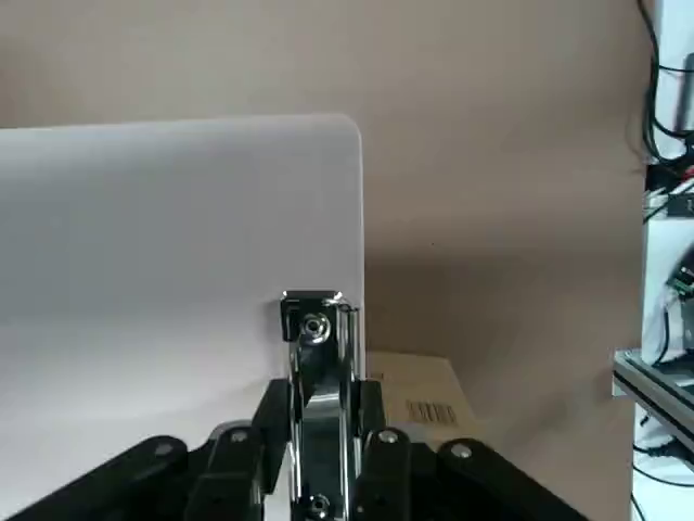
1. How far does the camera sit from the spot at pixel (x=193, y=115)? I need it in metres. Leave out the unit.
0.563
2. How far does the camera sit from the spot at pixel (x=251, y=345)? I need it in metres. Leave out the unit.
0.160
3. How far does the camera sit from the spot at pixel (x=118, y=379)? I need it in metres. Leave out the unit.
0.165
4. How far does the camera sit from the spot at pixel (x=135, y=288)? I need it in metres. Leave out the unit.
0.160
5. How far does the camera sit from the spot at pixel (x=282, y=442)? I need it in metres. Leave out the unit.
0.131
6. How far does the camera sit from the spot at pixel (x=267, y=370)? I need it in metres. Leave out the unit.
0.161
